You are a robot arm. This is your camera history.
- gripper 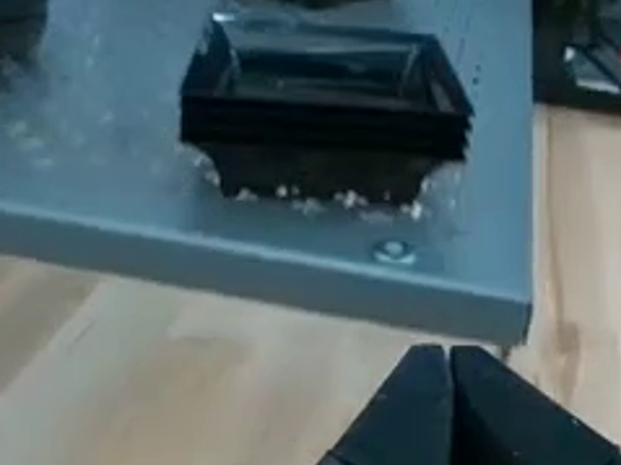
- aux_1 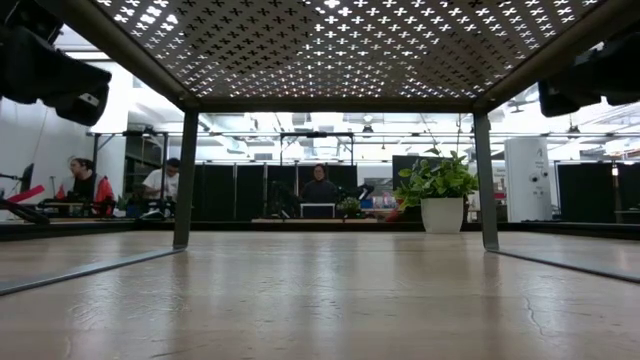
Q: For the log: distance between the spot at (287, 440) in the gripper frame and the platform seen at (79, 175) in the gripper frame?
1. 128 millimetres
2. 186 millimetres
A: 2
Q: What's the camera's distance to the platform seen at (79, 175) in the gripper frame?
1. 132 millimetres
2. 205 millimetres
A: 2
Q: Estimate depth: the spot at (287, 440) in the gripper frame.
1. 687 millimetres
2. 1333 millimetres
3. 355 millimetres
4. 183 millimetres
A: 3
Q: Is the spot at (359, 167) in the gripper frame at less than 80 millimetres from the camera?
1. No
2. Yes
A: 1
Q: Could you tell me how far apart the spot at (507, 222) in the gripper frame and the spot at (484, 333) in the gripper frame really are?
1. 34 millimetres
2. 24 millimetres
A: 1
